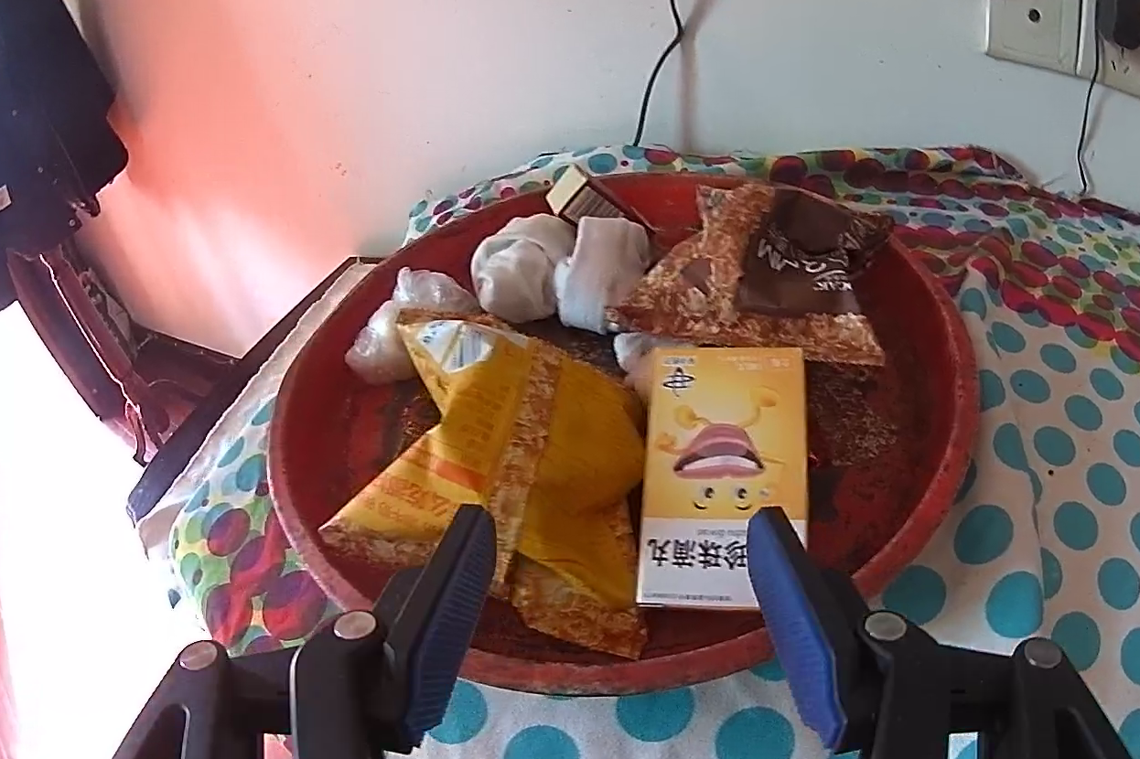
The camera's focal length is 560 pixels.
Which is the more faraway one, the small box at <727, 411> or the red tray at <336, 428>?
red tray
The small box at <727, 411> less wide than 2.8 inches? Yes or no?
yes
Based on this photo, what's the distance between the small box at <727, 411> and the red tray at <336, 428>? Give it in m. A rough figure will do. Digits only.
0.20
